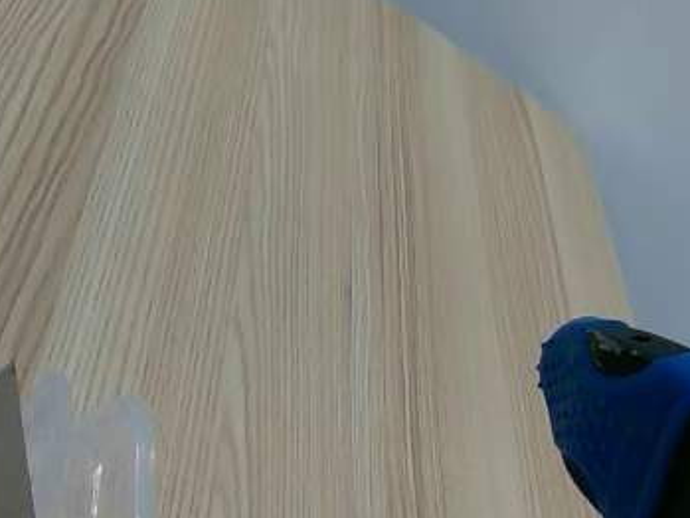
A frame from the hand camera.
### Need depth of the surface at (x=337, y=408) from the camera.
13.7 in

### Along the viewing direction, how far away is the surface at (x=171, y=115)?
15.4 in

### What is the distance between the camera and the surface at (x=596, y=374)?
3.7 in

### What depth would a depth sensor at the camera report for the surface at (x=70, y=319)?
11.4 in

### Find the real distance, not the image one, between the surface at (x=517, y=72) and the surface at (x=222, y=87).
14.0 in

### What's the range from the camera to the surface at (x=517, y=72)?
27.7 in

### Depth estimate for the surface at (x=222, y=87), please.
17.0 in

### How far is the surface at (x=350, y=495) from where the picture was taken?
12.8 in

